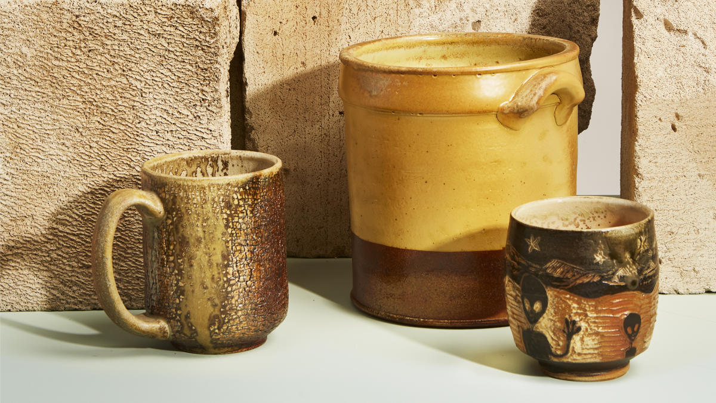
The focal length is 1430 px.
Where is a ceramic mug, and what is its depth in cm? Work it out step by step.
Position in the image: (201, 251)
Endpoints: (189, 351), (216, 150)
Size in the image = √((216 - 189)² + (351 - 150)²) = 203 px
Physical size ≈ 11.9 cm
Depth = focal length × physical size / size in the image = 1430 × 11.9 / 203 = 83.8 cm
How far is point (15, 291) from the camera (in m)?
0.935
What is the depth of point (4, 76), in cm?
90.1
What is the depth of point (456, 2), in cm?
100.5
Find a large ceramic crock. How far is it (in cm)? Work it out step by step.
Position in the image: (450, 164)
Endpoints: (398, 321), (493, 35)
Size in the image = √((493 - 398)² + (321 - 35)²) = 301 px
Physical size ≈ 18.7 cm
Depth = focal length × physical size / size in the image = 1430 × 18.7 / 301 = 88.8 cm
